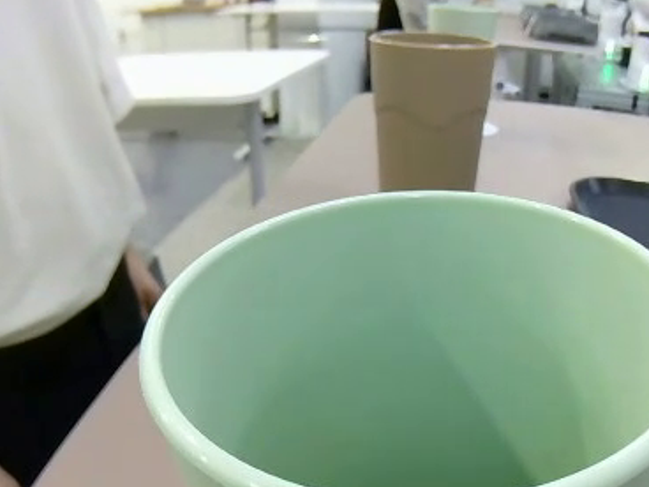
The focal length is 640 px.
Point (625, 184) lies at roughly 602 mm from the camera.
The scene depth at point (581, 309) is 107 mm.
From the viewpoint of this photo, point (300, 22) is 3909 mm away.
Measured from the camera, point (447, 369) is 128 mm away.
Point (149, 90) appears at a camera distance of 1184 mm.
